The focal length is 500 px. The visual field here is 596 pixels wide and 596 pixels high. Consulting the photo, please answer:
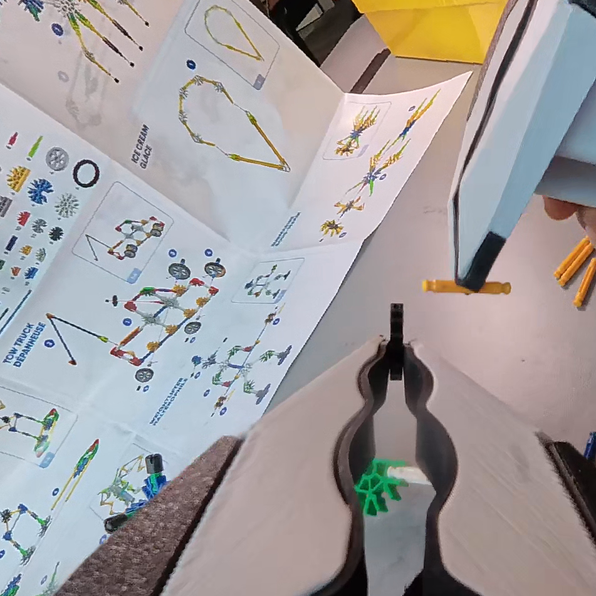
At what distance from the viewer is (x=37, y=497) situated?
0.438 meters

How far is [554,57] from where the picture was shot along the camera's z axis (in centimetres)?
12.0

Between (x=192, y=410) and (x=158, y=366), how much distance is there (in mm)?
89

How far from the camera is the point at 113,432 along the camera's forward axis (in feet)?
1.450

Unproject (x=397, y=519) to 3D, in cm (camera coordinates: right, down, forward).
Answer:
(4.3, 9.5, 19.9)

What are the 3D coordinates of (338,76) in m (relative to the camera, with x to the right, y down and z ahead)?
(0.062, -0.261, 0.693)

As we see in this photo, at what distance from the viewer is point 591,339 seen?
0.191m

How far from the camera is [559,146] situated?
5.13 inches

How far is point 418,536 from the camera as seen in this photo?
7.32 inches

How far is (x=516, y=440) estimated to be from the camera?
0.087 metres

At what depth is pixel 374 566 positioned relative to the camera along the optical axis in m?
0.191

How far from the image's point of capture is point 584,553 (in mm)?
61

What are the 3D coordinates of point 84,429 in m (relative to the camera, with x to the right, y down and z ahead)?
(-0.174, 0.118, 0.459)
